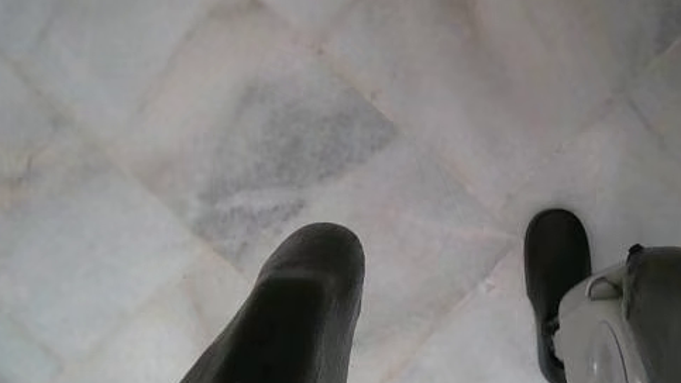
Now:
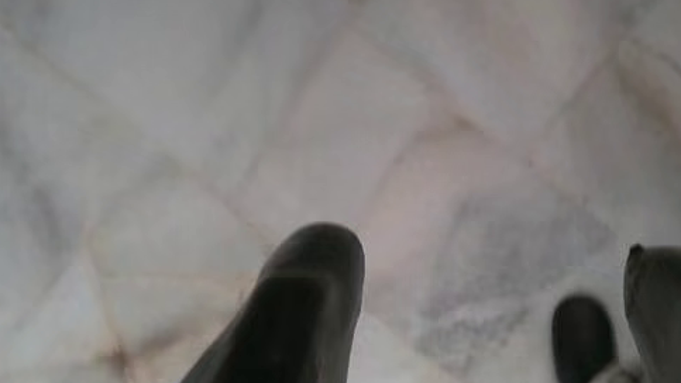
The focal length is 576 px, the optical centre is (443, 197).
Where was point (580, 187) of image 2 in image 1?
[369, 81]
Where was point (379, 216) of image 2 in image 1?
[165, 95]
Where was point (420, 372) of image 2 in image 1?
[196, 253]
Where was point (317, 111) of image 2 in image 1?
out of view
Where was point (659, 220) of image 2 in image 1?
[447, 121]
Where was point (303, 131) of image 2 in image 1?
[93, 0]
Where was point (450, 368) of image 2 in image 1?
[224, 251]
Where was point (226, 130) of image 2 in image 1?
out of view
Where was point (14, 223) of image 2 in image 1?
out of view
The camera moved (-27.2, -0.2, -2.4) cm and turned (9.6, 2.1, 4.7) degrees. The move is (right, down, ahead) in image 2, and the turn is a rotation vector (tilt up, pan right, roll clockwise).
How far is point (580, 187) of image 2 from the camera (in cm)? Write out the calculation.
Match in image 1: (369, 81)
Lens distortion: small
Corrected for the turn = (369, 81) rotated by (-9.6, -2.1, -4.7) degrees = (344, 186)
Parallax in x = 344 - 580 = -236 px
Pixels from centre = 344 - 443 = -99 px
Depth = (focal length * move right - pixels from centre * move ahead) / parallax = (576 * (-27.2) - (-99) * (-2.4)) / (-236) = (-15667.2 - 237.6) / (-236) = -15904.8 / (-236) = 67.4 cm
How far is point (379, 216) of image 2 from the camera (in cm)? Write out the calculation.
Match in image 1: (165, 95)
Lens distortion: small
Corrected for the turn = (165, 95) rotated by (-9.6, -2.1, -4.7) degrees = (139, 215)
Parallax in x = 139 - 379 = -240 px
Pixels from centre = 139 - 443 = -304 px
Depth = (focal length * move right - pixels from centre * move ahead) / parallax = (576 * (-27.2) - (-304) * (-2.4)) / (-240) = (-15667.2 - 729.6) / (-240) = -16396.8 / (-240) = 68.3 cm
